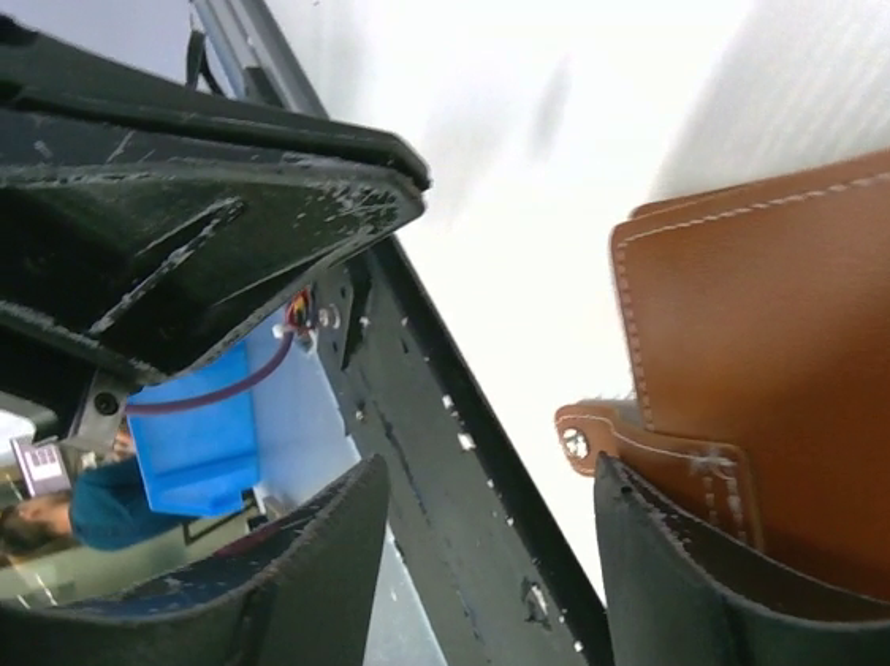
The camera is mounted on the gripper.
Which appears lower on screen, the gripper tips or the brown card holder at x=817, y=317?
the gripper tips
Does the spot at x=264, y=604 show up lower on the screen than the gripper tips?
yes
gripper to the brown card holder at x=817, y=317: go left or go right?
right
